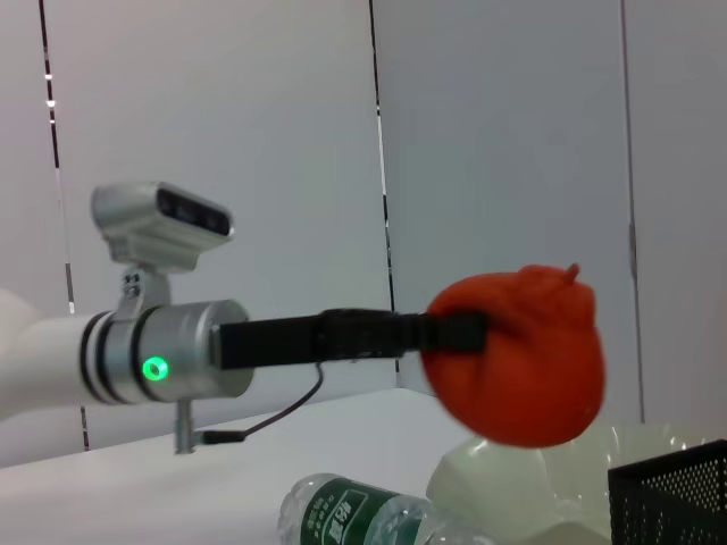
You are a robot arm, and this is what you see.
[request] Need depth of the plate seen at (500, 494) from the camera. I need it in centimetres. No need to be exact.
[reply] 50
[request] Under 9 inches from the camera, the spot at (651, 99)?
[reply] no
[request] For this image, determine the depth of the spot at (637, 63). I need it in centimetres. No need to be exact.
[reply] 58
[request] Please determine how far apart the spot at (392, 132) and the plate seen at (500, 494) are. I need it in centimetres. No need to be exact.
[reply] 54
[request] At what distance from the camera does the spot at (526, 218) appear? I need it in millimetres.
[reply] 708
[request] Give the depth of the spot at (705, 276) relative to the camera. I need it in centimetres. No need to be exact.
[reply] 55
